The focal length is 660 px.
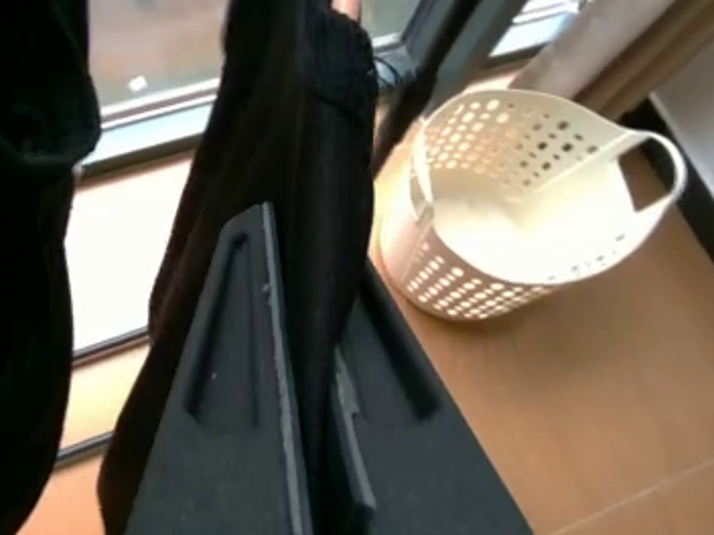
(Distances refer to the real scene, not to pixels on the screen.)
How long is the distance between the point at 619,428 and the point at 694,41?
0.767 m

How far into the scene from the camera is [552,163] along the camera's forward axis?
1.403 m

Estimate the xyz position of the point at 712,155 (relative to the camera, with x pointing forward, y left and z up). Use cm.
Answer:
(168.7, -81.3, 26.5)

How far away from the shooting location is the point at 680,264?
1675 mm

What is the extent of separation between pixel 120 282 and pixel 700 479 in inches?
48.60

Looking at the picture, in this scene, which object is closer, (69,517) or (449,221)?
(69,517)

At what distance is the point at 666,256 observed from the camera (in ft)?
5.499

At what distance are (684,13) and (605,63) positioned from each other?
146 mm

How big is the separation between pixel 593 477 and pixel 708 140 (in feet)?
2.755

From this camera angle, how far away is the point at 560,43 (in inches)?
54.37

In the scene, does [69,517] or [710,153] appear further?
[710,153]

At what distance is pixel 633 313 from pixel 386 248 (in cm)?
60.5

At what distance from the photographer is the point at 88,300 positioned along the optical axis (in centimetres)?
123.8

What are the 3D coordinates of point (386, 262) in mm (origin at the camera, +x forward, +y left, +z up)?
(1397, -55, 13)

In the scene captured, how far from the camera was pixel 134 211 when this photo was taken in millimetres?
1345

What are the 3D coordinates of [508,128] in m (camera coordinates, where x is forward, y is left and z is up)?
(1.373, -0.291, 0.278)

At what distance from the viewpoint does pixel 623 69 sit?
1.353 meters

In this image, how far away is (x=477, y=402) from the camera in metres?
1.404

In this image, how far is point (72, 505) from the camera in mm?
1099

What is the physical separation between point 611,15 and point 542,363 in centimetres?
69.3
